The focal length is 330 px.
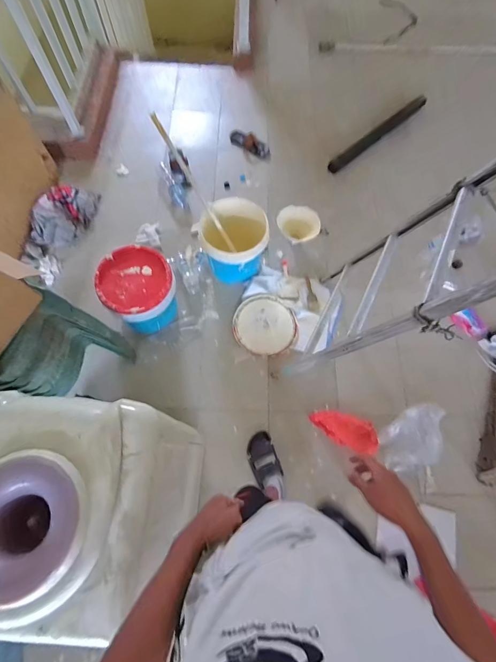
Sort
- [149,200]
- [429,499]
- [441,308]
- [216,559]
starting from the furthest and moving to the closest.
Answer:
[149,200]
[429,499]
[441,308]
[216,559]

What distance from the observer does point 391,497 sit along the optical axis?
505mm

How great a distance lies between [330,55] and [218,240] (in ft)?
5.347

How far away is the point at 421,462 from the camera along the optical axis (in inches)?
51.67

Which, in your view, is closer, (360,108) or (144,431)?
(144,431)

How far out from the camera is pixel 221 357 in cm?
147.6

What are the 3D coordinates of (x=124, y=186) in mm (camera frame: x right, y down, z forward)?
(-650, -759, 1697)

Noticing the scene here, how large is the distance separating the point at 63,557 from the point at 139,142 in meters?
1.932

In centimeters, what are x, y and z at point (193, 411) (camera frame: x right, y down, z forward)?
(-22.9, 33.4, 141.2)

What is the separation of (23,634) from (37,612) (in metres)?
0.026

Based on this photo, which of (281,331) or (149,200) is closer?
(281,331)

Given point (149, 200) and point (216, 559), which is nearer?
point (216, 559)

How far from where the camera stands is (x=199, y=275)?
5.092 feet

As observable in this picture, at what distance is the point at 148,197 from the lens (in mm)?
1677

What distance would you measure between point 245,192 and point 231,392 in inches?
41.44

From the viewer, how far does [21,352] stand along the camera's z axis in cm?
78.7

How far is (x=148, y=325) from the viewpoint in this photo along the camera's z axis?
139.5 centimetres

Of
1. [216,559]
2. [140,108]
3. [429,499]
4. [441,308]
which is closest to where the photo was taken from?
[216,559]

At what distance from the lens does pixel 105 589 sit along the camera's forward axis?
1.449 feet

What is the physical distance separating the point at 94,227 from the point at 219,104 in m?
1.025

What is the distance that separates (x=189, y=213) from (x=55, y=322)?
3.373 feet

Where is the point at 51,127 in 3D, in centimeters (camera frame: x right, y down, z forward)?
(-99.5, -102.9, 161.1)

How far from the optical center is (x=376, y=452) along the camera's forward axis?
1.312 meters
